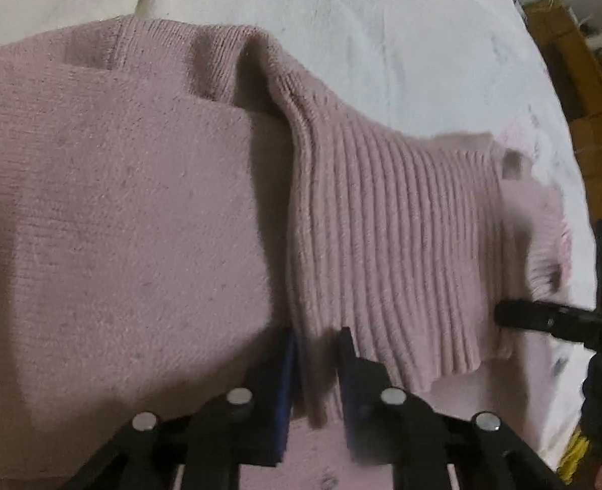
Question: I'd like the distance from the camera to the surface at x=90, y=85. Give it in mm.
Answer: The depth is 76 millimetres.

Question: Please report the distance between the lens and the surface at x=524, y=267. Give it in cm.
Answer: 18.1 centimetres, roughly.

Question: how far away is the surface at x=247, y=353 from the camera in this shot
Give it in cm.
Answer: Roughly 9.8 centimetres.

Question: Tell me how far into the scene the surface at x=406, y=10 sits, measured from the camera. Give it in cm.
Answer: That's 18.3 centimetres.

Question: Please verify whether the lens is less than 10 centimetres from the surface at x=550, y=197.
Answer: no

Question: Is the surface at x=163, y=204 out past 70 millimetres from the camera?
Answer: yes

